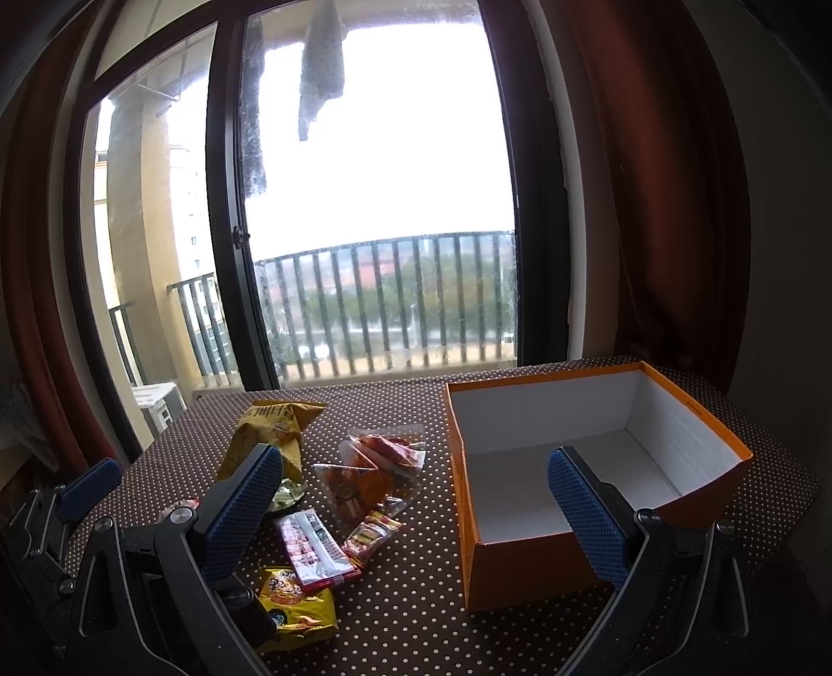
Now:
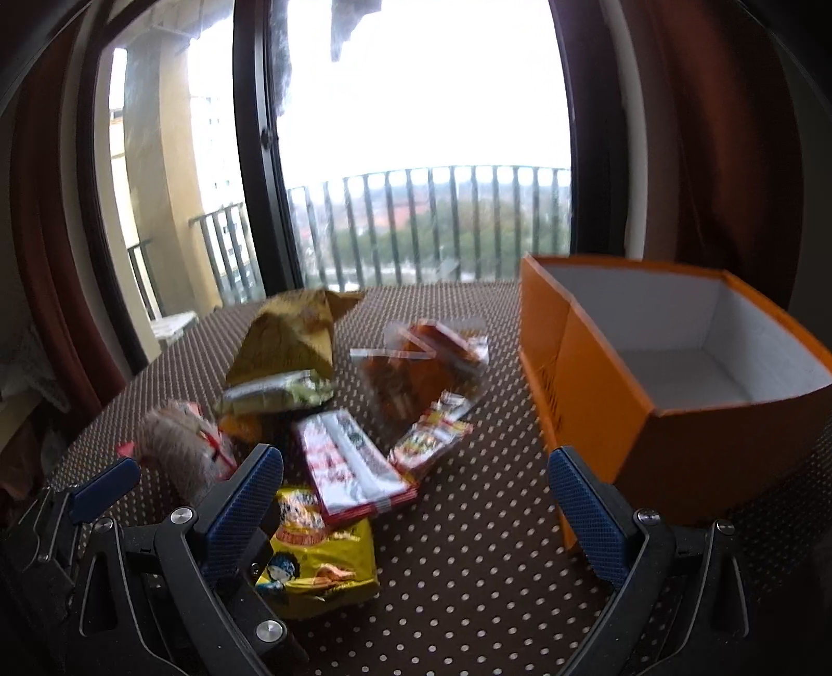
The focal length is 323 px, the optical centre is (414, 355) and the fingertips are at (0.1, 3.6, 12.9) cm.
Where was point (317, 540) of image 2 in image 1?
[297, 601]
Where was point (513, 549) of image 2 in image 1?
[428, 608]
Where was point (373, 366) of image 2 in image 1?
[331, 476]
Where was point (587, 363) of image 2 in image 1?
[464, 493]
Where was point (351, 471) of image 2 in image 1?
[317, 557]
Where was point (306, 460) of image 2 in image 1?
[286, 548]
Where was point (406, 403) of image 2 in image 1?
[356, 506]
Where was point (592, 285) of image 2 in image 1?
[506, 400]
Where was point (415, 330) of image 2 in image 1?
[363, 443]
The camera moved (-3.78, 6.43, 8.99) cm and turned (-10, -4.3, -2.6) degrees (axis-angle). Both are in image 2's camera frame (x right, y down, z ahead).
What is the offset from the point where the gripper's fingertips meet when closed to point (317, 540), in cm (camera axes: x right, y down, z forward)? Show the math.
In image 1: (297, 601)
Lens distortion: too large to triangulate
Estimated depth ≈ 15.2 cm
Right of the camera ≈ -5.4 cm
Down from the camera ≈ 10.2 cm
Offset = (right, down, depth) - fingertips = (-5.4, 10.2, 15.2) - (0.1, 3.6, 12.9) = (-5.5, 6.6, 2.3) cm
Would closing now pinch that exact spot? no
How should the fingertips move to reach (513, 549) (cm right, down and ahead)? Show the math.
In image 1: (428, 608)
Lens distortion: too large to triangulate
Estimated depth ≈ 15.9 cm
Right of the camera ≈ 5.9 cm
Down from the camera ≈ 11.5 cm
Offset = (right, down, depth) - fingertips = (5.9, 11.5, 15.9) - (0.1, 3.6, 12.9) = (5.8, 7.9, 3.0) cm
Would closing now pinch that exact spot? no
